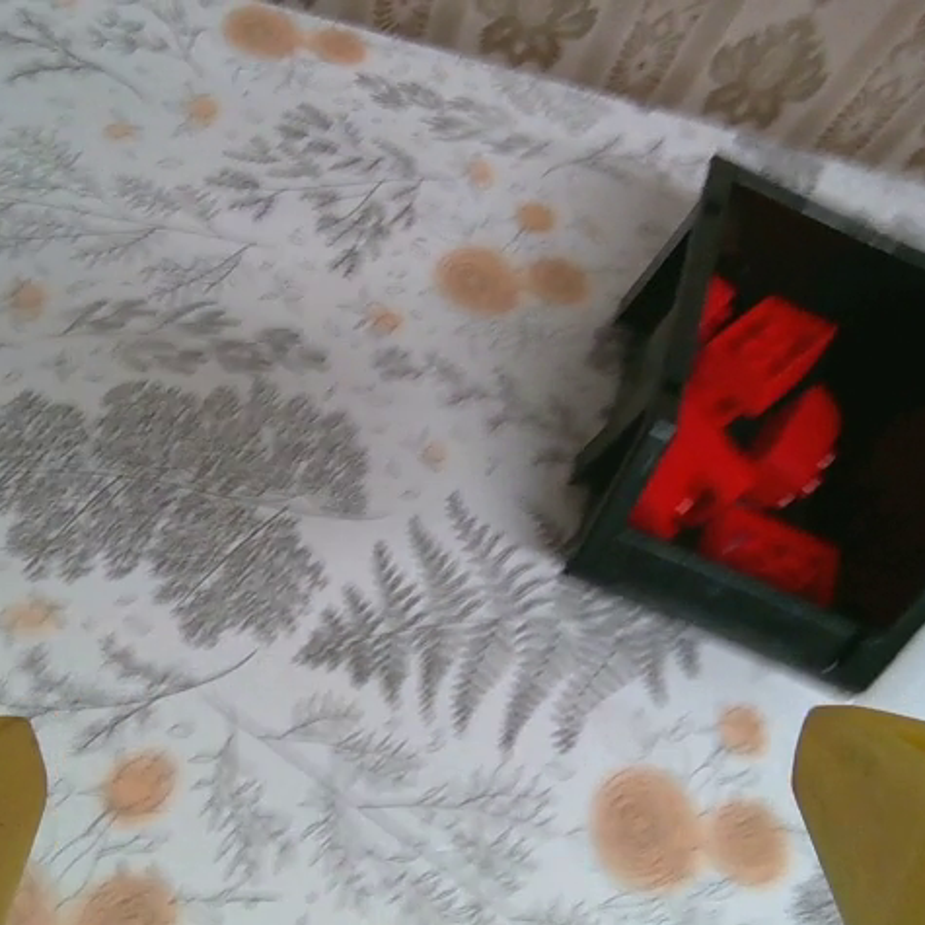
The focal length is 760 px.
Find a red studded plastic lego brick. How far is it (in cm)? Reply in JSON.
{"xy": [744, 540], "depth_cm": 30.0}
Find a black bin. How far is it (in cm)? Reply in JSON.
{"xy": [888, 505], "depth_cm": 29.2}
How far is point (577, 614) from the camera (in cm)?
29.9
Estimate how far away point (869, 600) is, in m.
0.280
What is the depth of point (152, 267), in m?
0.323
